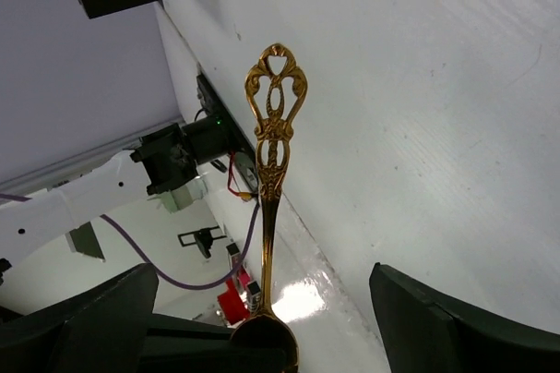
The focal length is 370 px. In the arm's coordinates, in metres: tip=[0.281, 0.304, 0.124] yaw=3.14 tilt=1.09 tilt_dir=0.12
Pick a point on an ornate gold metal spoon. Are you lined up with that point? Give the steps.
Ornate gold metal spoon: pixel (263, 330)
Spot straight below the gripper: (470, 170)
Gap right in the image ≈ 0.014 m (measured parallel to the ground, though from here the point appears left of the landing spot)
Gap up in the image ≈ -0.028 m
Image right, in the arm's axes = (cos(yaw), sin(yaw)) = (cos(3.14), sin(3.14)) = (-1.000, 0.002)
Image up, in the arm's axes = (-sin(yaw), cos(yaw)) = (-0.002, -1.000)
Move = gap right · image right + gap up · image up = 0.014 · (-1.000, 0.002) + (-0.028) · (-0.002, -1.000) = (-0.014, 0.028) m
Goal = tip + move = (0.281, 0.304) + (-0.014, 0.028) = (0.267, 0.332) m
Length of the move = √((-0.014)² + 0.028²) = 0.031 m
Lined up (within 0.02 m)? 0.031 ≥ 0.02, so no
